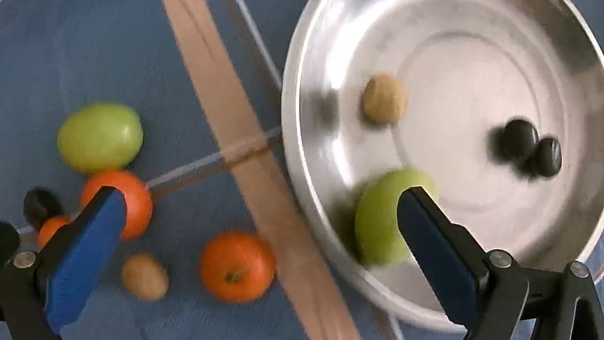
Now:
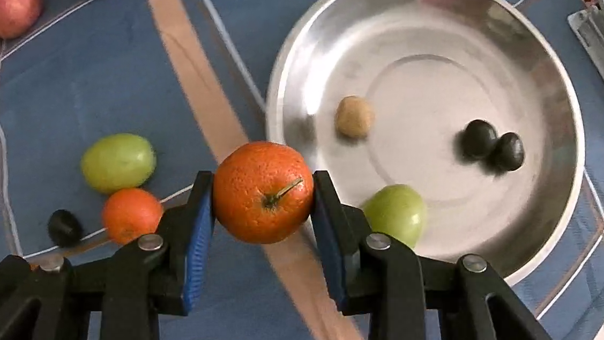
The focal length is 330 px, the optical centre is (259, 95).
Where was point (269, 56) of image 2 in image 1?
[287, 17]
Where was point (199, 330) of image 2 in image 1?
[188, 331]
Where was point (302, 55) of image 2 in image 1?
[328, 17]
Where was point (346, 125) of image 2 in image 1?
[376, 108]
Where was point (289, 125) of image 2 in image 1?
[307, 99]
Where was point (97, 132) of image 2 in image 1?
[80, 98]
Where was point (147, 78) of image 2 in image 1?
[139, 35]
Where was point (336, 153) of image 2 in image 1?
[359, 139]
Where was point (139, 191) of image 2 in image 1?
[122, 172]
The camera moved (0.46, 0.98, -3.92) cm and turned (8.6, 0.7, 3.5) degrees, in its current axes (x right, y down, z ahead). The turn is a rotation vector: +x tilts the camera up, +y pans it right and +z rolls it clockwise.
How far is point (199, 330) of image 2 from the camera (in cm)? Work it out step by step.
In image 1: (188, 331)
Lens distortion: too large to triangulate
Depth by eye ≈ 16.6 cm
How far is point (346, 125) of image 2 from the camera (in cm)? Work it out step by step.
In image 1: (376, 108)
Lens distortion: small
With the camera's turn undone = (376, 108) rotated by (-8.6, -0.7, -3.5) degrees = (375, 151)
Disparity in x = 375 - 346 = 29 px
Pixels from centre = 375 - 259 = 116 px
Depth = (focal length * move right - pixels from centre * move ahead) / disparity = (330 * 0.46 - 116 * (-3.92)) / 29 = (151.8 - (-454.72)) / 29 = 606.52 / 29 = 20.9 cm
